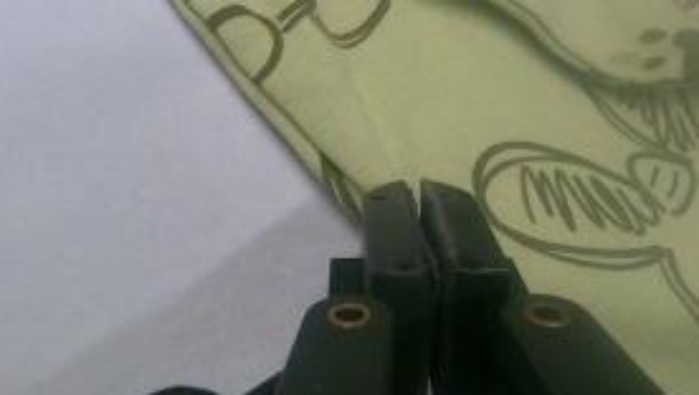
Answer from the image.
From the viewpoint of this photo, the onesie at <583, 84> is 14.8cm away.
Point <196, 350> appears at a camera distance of 9.3cm.
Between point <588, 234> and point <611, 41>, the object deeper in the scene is point <611, 41>.
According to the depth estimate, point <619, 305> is 10.5cm from the camera.
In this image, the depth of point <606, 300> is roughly 10.5cm.
